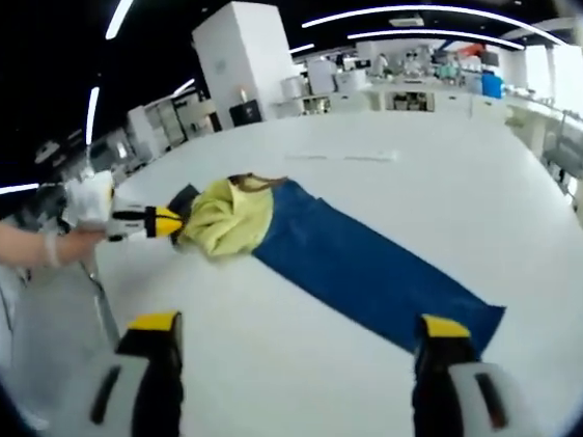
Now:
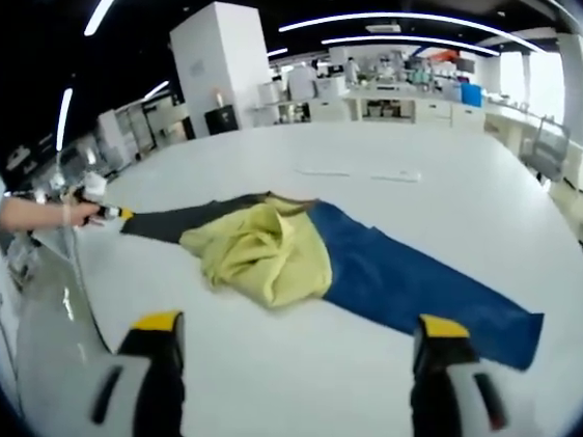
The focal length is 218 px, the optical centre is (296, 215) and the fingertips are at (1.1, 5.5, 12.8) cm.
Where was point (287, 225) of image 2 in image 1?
[240, 196]
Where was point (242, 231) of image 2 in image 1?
[204, 200]
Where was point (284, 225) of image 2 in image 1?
[236, 195]
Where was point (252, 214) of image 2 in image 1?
[214, 186]
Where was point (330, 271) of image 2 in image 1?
[265, 232]
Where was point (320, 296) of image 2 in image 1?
[249, 251]
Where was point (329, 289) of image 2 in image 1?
[258, 246]
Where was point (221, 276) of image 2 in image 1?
[187, 235]
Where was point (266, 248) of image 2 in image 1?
[221, 214]
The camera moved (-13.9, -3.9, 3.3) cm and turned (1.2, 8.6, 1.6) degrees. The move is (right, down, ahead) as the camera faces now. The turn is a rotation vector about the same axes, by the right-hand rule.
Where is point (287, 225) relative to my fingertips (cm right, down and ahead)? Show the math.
Same point in image 1: (240, 196)
Lens distortion: small
Corrected for the turn = (240, 196) rotated by (-1.2, -8.6, -1.6) degrees = (203, 202)
Parallax in x = 203 − 287 = -84 px
Pixels from centre = 203 − 296 = -93 px
Depth = (focal length × move right − pixels from centre × move ahead) / parallax = (218 × (-13.9) − (-93) × 3.3) / (-84) = (-3030.2 − (-306.9)) / (-84) = -2723.3 / (-84) = 32.4 cm
Right of the camera = (x − centre x) × depth / focal length = (287 − 296) × 32.4 / 218 = -1.3 cm
Down from the camera = (y − centre y) × depth / focal length = (225 − 215) × 32.4 / 218 = 1.5 cm
From the fingertips = (right, down, depth) − fingertips = (-1.3, 1.5, 32.4) − (1.1, 5.5, 12.8) = (-2.4, -4.0, 19.6) cm
Is that point where the fingertips would close? no
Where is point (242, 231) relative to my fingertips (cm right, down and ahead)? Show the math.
Same point in image 1: (204, 200)
Lens distortion: too large to triangulate
Estimated depth ≈ 30.0 cm
Right of the camera ≈ -7.6 cm
Down from the camera ≈ 2.3 cm
From the fingertips = (right, down, depth) − fingertips = (-7.6, 2.3, 30.0) − (1.1, 5.5, 12.8) = (-8.7, -3.2, 17.2) cm
Is that point where the fingertips would close? no
